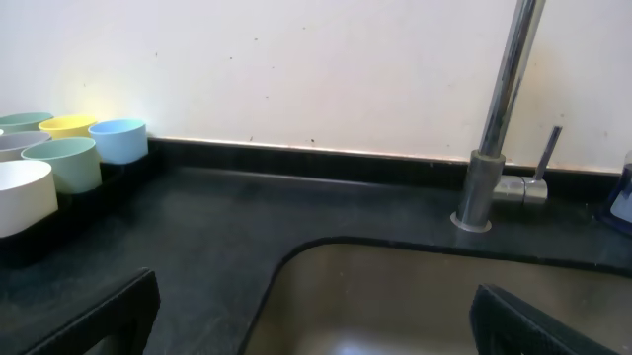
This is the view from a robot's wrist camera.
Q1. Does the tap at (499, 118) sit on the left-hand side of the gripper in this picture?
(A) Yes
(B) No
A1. B

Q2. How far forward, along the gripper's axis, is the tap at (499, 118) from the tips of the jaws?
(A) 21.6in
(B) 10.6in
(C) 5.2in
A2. B

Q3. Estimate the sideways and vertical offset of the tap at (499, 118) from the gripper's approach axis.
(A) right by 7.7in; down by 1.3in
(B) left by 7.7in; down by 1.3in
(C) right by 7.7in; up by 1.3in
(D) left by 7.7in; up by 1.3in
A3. A

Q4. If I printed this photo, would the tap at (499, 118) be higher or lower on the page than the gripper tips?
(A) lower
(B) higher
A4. B

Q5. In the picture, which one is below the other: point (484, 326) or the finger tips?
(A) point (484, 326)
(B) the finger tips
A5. A

